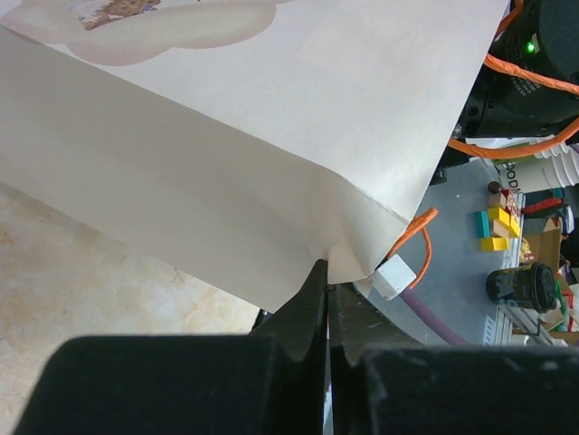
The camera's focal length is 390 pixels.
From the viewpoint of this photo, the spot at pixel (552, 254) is 2490mm away.
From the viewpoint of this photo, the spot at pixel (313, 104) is 122mm away.
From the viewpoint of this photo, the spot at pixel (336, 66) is 130mm away.
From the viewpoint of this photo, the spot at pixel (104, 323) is 304mm away.
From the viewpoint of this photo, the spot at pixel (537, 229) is 2664mm away.
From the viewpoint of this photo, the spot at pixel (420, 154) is 127mm away.
